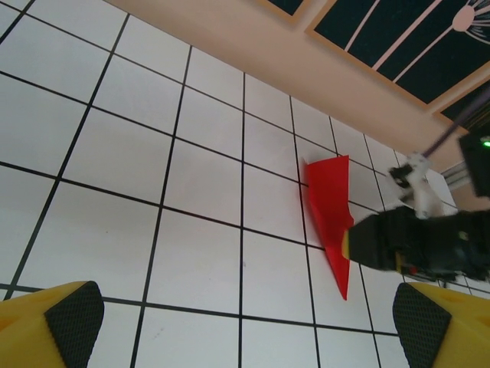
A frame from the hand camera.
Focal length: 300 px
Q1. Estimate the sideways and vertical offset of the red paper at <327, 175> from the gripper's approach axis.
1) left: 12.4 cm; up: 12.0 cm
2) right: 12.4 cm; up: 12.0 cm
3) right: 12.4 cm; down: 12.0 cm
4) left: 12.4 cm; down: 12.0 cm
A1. 3

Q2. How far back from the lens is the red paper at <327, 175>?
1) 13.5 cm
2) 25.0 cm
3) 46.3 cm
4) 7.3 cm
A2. 3

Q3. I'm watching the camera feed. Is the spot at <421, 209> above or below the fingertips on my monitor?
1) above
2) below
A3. 1

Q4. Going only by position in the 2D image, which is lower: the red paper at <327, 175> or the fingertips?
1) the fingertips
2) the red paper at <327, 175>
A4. 1

